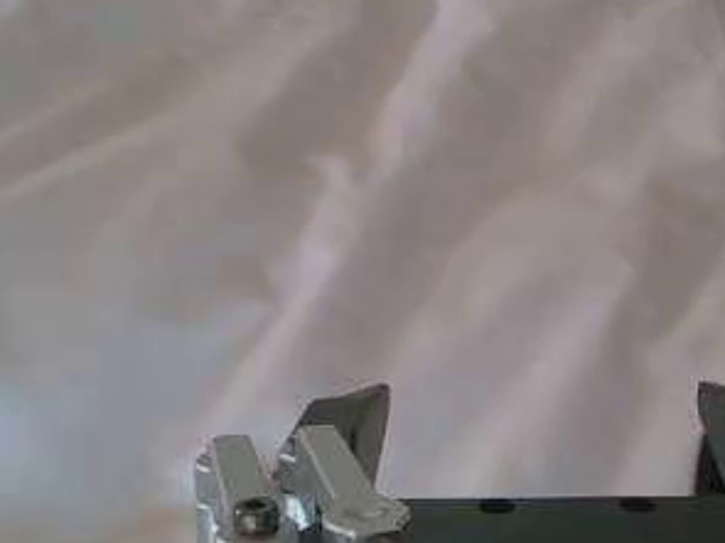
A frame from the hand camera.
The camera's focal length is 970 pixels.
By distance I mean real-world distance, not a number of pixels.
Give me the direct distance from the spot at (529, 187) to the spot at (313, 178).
9.4 cm
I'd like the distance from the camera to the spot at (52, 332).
32.8 cm
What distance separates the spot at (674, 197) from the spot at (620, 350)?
11.2 cm
